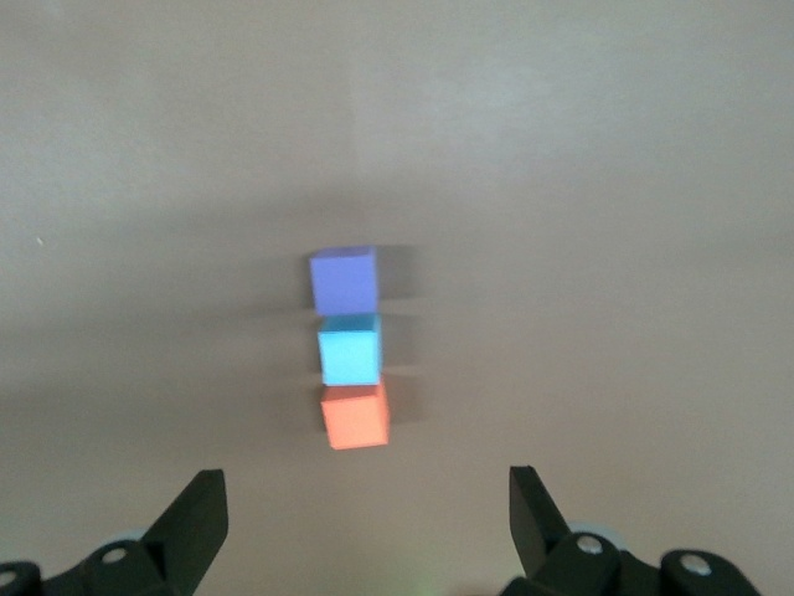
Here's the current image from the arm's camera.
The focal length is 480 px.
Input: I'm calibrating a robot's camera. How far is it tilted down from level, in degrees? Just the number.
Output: 72
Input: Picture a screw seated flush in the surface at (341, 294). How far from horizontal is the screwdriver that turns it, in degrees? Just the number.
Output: 87
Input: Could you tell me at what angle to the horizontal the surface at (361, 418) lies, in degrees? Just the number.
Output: 2
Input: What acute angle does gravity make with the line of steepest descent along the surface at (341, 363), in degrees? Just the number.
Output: 86
